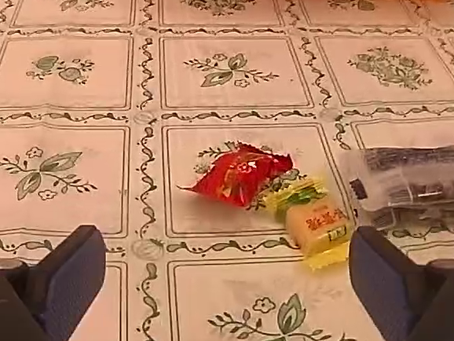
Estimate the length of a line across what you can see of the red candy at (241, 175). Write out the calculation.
Real size ≈ 2.5 cm
Endpoints: (223, 154), (258, 194)
Apparent size = √((258 - 223)² + (194 - 154)²) = 53 px
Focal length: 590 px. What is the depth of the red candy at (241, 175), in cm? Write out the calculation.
Distance = focal length · real size / apparent size = 590 · 2.5 / 53 = 27.8 cm
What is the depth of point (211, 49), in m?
0.371
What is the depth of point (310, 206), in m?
0.252
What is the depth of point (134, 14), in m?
0.399
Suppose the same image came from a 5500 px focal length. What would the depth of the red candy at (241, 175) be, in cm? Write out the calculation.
Distance = focal length · real size / apparent size = 5500 · 2.5 / 53 = 259.4 cm
